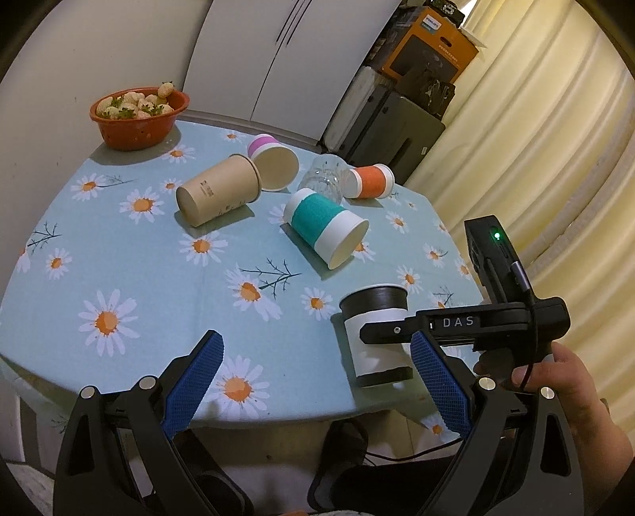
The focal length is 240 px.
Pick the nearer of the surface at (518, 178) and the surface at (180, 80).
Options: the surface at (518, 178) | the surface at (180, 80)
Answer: the surface at (518, 178)
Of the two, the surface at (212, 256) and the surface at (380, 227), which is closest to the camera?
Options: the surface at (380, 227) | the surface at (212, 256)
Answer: the surface at (212, 256)
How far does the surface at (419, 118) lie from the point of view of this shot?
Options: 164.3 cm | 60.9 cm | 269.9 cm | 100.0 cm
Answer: 100.0 cm
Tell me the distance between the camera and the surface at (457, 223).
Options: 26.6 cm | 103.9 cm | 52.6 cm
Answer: 103.9 cm
